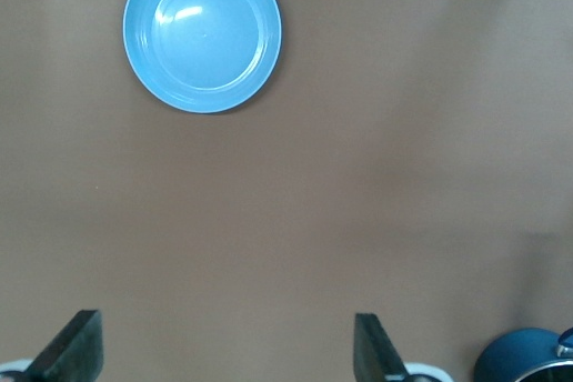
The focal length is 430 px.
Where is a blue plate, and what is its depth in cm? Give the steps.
Position in the image: (202, 14)
Endpoints: (123, 30), (281, 30)
Apparent size = 281 - 123 = 158 px
Real size ≈ 20.0 cm
Distance from the camera = focal length * real size / apparent size = 430 * 20.0 / 158 = 54.4 cm
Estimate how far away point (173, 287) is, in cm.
63.8
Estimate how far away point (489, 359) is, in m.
0.612
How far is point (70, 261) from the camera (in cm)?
63.8
